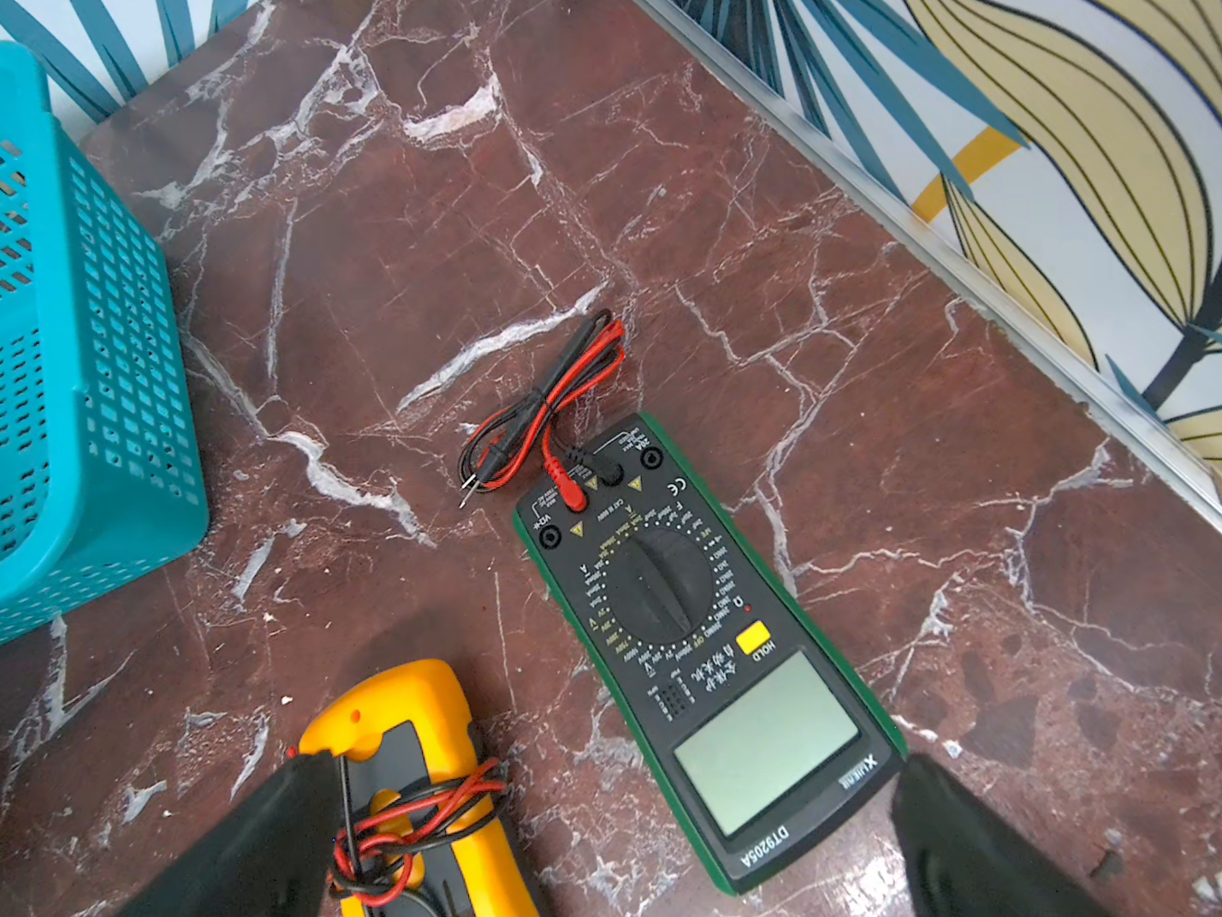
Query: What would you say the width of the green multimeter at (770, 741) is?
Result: 0.081m
